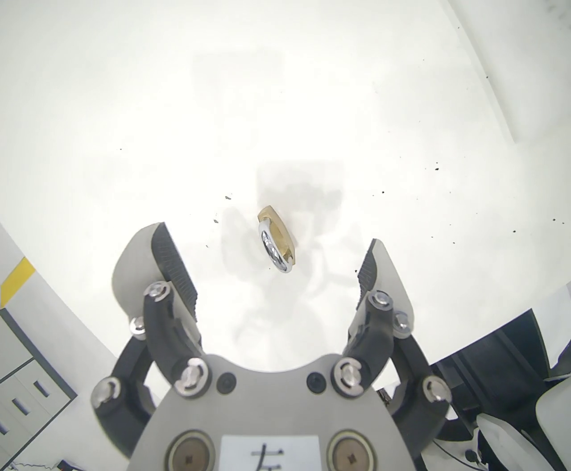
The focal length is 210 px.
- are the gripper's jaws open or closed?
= wide open
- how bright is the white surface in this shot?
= very bright, nearly washed out
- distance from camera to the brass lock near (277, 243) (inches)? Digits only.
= 6.3
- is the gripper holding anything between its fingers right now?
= no, there's nothing gripped between the fingers.
